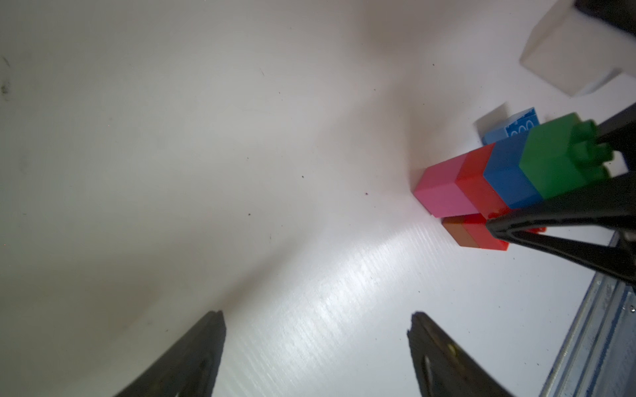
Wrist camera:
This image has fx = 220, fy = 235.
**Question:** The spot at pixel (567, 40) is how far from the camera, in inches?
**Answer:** It's about 12.9 inches away.

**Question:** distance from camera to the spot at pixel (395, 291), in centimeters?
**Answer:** I'd estimate 17.8 centimeters.

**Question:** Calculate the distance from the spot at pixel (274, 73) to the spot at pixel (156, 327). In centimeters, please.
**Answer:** They're about 16.4 centimeters apart.

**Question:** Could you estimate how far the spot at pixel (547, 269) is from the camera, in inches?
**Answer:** Close to 10.2 inches.

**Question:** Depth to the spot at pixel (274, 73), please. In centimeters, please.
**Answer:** 15.7 centimeters from the camera.

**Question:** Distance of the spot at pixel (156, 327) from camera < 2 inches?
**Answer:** nope

